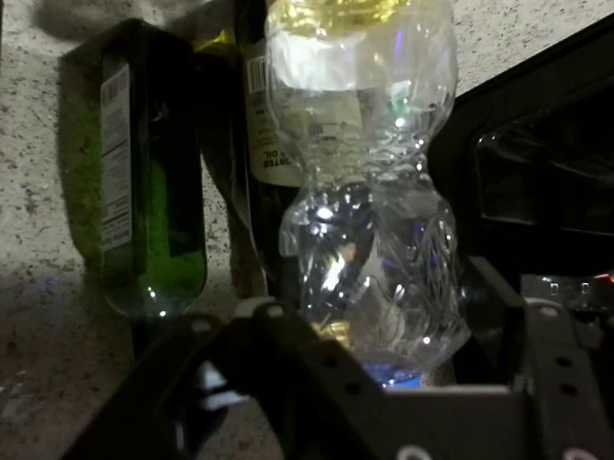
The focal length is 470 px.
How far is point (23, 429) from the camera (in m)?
0.299
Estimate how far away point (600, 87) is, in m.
0.414
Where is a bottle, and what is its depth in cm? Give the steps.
Location: (154, 256)
Endpoints: (101, 189), (201, 186)
Size in the image = sqrt((201 - 101)**2 + (189 - 186)**2) = 100 px
True size ~ 6.9 cm
Depth = focal length * true size / size in the image = 470 * 6.9 / 100 = 32.4 cm
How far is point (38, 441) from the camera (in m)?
0.303
